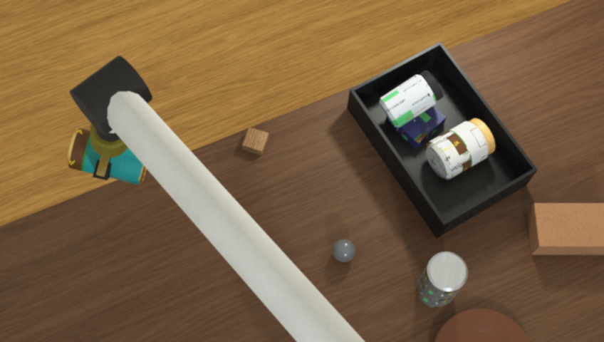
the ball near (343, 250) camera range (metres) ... 1.46
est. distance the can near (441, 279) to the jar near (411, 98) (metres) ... 0.34
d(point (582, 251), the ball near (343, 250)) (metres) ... 0.42
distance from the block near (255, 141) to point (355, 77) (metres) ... 0.93
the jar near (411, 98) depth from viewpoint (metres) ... 1.50
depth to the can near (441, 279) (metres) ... 1.36
